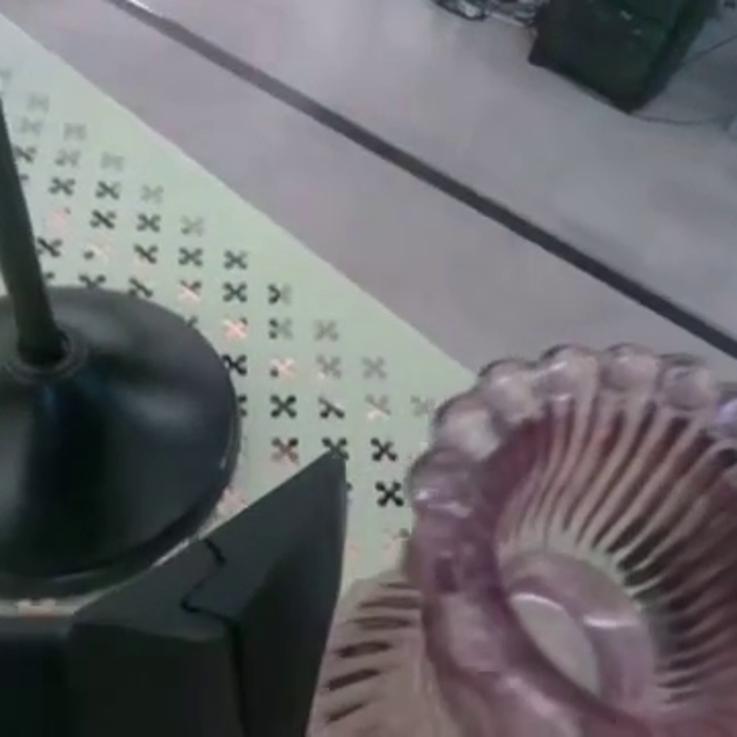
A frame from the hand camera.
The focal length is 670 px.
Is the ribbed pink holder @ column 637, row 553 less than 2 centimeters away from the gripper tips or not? no
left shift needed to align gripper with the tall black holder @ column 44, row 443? yes
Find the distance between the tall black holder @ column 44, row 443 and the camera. about 11.6 centimeters
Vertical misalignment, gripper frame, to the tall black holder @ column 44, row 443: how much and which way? up by 0.3 centimeters
